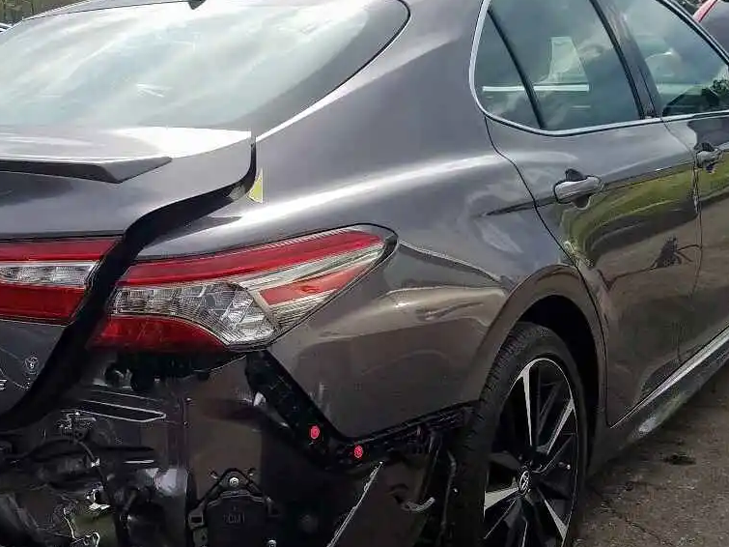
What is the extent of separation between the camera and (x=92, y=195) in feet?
6.73

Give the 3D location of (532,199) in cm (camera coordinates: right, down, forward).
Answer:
(40, -17, 296)

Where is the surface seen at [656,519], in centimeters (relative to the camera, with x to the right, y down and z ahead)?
(90, 77, 377)

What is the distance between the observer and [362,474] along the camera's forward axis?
227 cm

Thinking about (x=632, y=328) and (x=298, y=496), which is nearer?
(x=298, y=496)

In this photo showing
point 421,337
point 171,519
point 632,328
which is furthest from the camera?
point 632,328

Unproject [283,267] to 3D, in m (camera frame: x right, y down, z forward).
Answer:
(-0.15, -0.01, 2.12)

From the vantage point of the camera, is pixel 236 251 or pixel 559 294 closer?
pixel 236 251

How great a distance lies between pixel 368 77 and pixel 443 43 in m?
0.32

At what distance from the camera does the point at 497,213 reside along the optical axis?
2.79 m

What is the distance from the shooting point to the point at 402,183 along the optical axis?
8.33ft

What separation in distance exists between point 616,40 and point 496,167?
1199mm

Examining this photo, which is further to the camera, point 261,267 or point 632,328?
point 632,328

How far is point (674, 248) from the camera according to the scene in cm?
378

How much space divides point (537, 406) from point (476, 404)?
0.39m

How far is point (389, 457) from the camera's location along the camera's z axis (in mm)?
2329

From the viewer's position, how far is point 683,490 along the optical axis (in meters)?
4.01

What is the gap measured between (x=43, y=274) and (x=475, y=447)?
107cm

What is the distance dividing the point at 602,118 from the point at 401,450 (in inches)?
60.9

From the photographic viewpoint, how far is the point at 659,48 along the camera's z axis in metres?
4.20

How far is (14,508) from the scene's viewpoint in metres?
2.17

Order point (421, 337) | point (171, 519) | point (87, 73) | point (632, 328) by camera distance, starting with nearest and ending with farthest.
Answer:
point (171, 519) → point (421, 337) → point (87, 73) → point (632, 328)

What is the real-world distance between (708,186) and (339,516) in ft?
7.57
